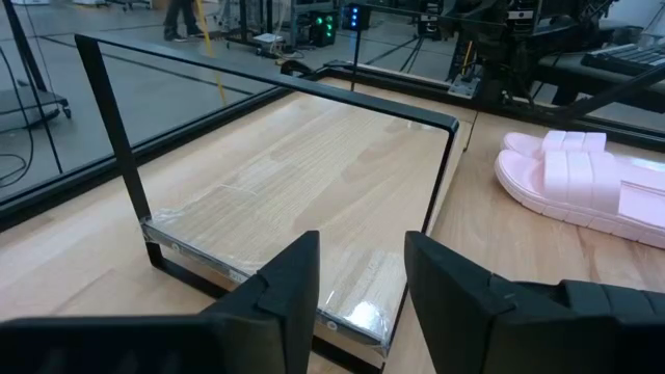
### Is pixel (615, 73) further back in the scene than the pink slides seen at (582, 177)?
yes

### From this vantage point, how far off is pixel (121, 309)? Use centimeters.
24.1 centimeters

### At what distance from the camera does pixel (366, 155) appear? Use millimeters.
388 millimeters

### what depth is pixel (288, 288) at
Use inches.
2.7 inches

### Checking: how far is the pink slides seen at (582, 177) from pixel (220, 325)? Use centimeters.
45.2 centimeters

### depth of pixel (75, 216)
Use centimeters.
31.5 centimeters

